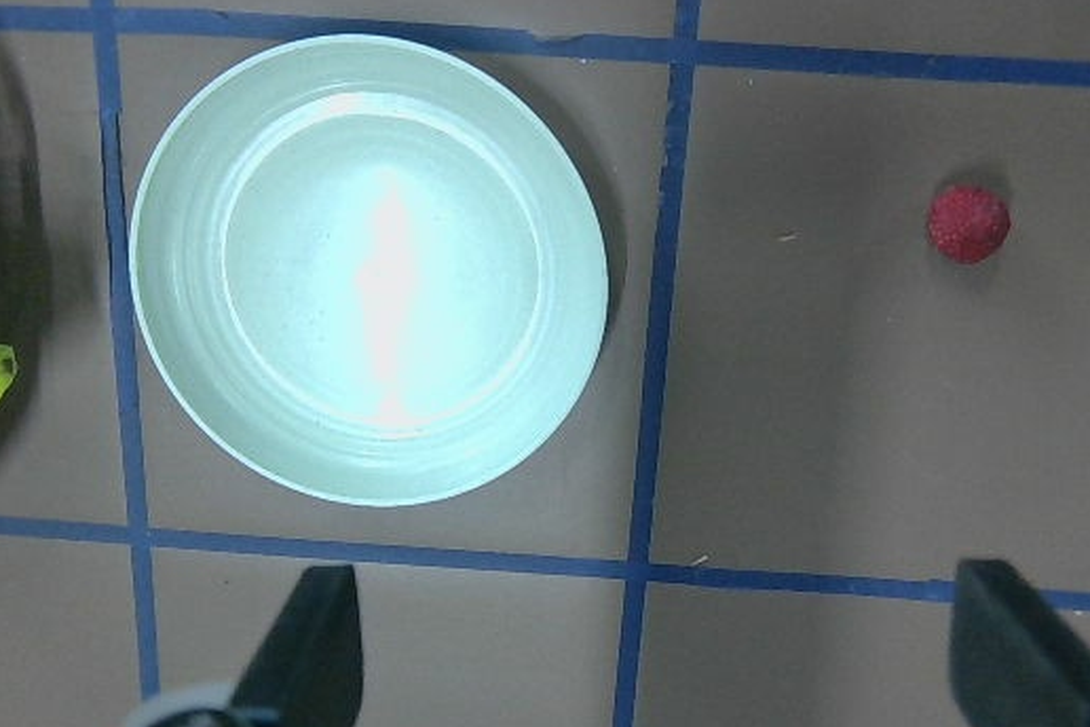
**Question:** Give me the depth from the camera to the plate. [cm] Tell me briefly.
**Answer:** I'd say 41.9 cm.

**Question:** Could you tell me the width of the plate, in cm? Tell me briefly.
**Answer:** I'd put it at 19.3 cm.

